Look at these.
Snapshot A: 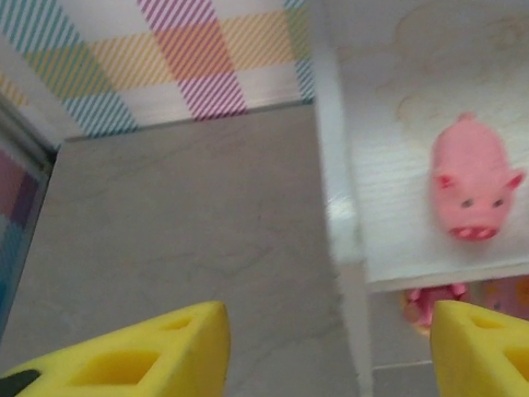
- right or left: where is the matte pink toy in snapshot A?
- right
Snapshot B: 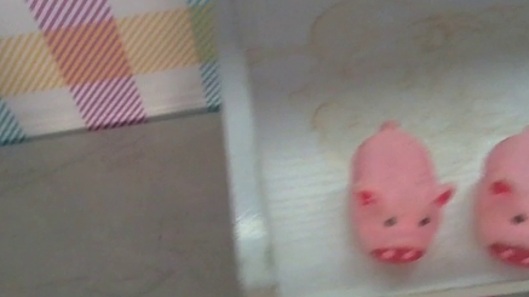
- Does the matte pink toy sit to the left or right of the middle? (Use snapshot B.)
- right
